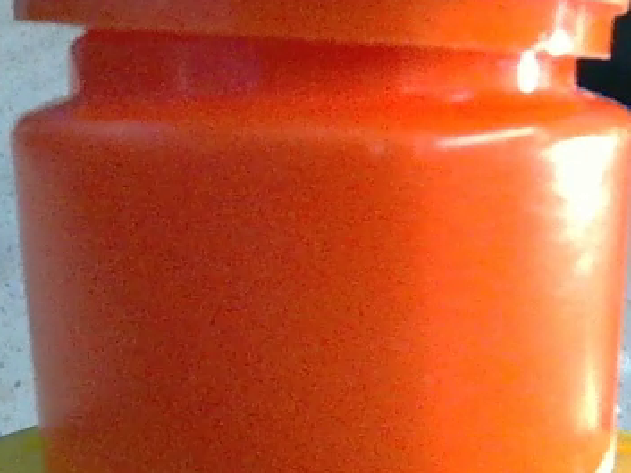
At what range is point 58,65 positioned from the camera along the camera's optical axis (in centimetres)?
49.7

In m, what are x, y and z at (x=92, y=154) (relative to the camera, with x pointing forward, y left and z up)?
(0.046, 0.015, 0.006)

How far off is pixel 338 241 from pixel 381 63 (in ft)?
0.04

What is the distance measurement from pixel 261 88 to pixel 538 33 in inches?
0.79

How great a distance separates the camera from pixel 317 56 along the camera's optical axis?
4.6 cm

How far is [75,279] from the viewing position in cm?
5.0

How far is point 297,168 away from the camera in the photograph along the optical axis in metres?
0.04

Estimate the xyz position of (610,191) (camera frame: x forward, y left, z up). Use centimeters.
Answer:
(5.2, -2.2, 0.3)

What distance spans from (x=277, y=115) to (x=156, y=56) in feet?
0.04

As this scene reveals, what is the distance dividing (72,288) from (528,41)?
0.121 ft

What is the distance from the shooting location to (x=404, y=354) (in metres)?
0.05

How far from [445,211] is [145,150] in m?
0.02

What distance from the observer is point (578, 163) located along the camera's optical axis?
0.05 metres

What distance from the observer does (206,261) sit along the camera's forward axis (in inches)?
1.78

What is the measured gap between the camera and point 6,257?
355 millimetres

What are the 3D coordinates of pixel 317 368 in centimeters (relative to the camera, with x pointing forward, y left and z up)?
(4.6, 0.0, -0.9)

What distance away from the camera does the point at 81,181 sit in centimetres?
4.7
